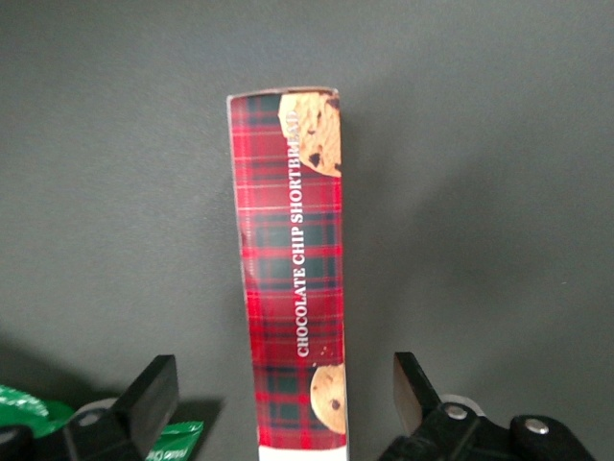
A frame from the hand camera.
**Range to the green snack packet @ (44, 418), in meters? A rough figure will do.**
The green snack packet @ (44, 418) sits about 0.22 metres away.

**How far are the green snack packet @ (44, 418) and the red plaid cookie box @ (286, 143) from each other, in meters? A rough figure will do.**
They're about 0.22 metres apart.

